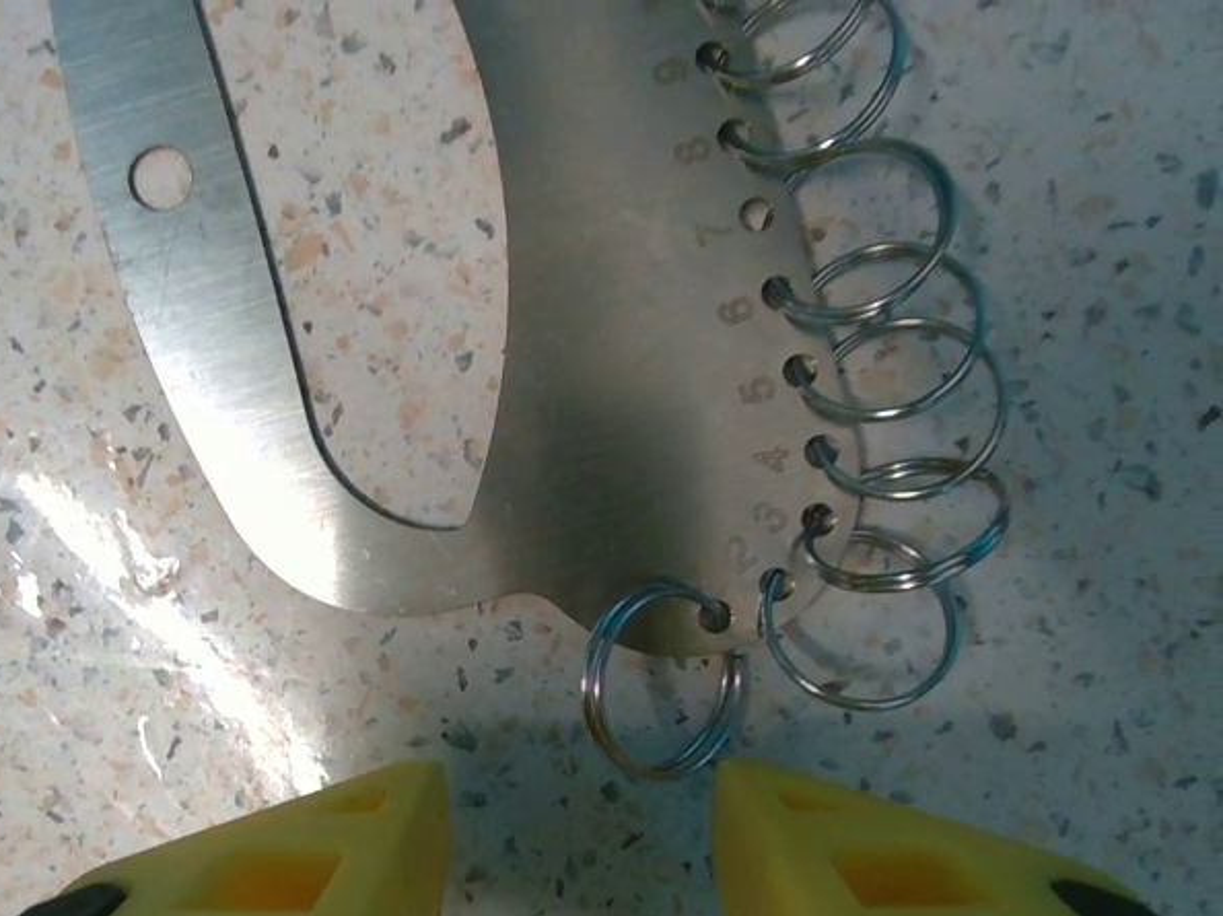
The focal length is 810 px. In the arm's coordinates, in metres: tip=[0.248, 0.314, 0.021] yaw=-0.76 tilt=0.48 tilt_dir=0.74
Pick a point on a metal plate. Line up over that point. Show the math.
Metal plate: pixel (643, 458)
Where the gripper would land: (575, 773)
Offset right in the image ≈ 0.009 m
Offset up in the image ≈ 0.040 m
Image right, in the arm's axes = (cos(yaw), sin(yaw)) = (cos(-0.76), sin(-0.76)) = (0.725, -0.689)
Image up, in the arm's axes = (-sin(yaw), cos(yaw)) = (0.689, 0.725)
Move = offset right × image right + offset up × image up = 0.009 × (0.725, -0.689) + 0.040 × (0.689, 0.725) = (0.034, 0.023) m
Target = tip + move = (0.248, 0.314) + (0.034, 0.023) = (0.282, 0.337) m
Distance to move = √(0.034² + 0.023²) = 0.041 m
Lined up to begin with (within 0.02 m)? 0.041 ≥ 0.02, so no
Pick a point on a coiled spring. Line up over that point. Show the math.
Coiled spring: pixel (919, 478)
Where the gripper would land: (575, 773)
Offset right in the image ≈ 0.045 m
Offset up in the image ≈ 0.037 m
Image right, in the arm's axes = (cos(yaw), sin(yaw)) = (cos(-0.76), sin(-0.76)) = (0.725, -0.689)
Image up, in the arm's axes = (-sin(yaw), cos(yaw)) = (0.689, 0.725)
Move = offset right × image right + offset up × image up = 0.045 × (0.725, -0.689) + 0.037 × (0.689, 0.725) = (0.058, -0.004) m
Target = tip + move = (0.248, 0.314) + (0.058, -0.004) = (0.306, 0.310) m
Distance to move = √(0.058² + (-0.004)²) = 0.058 m
Lined up to begin with (within 0.02 m)? 0.058 ≥ 0.02, so no
